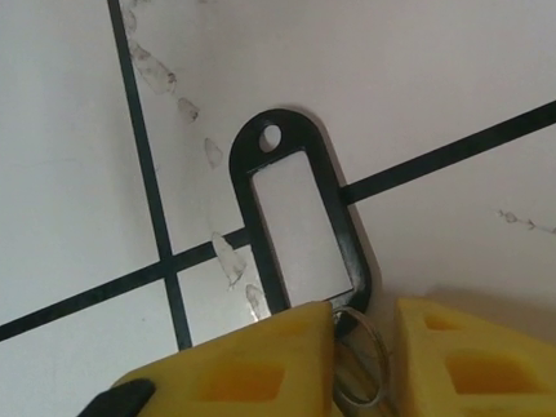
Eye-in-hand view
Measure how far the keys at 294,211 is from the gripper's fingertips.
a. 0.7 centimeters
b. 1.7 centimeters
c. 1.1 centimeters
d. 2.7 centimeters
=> d
